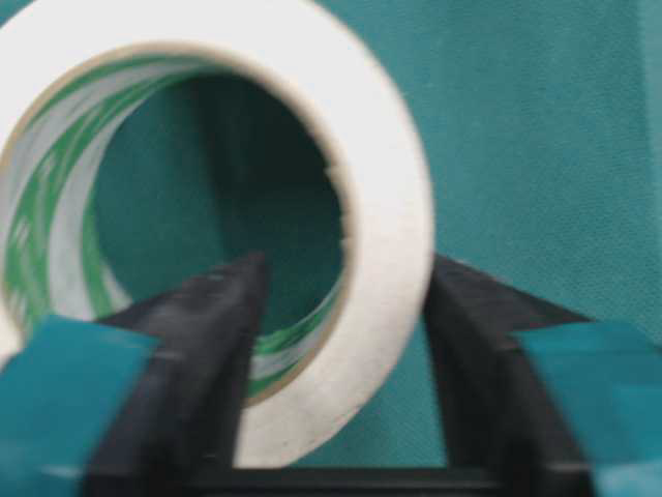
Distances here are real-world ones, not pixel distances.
Find the distance between point (323, 99) and point (407, 299).
=> Approximately 49 millimeters.
Camera-to-point (220, 239) range?
=> Approximately 197 millimeters.
Identify the one closer to the camera: point (271, 50) or point (641, 45).
=> Point (271, 50).
Depth of point (323, 99) from the viewer?
=> Approximately 119 millimeters.
Would point (187, 255) be farther from the viewpoint than point (407, 299)?
=> Yep.
Measure the straight-line distance from point (271, 50) to point (187, 255).
=> Approximately 94 millimeters.
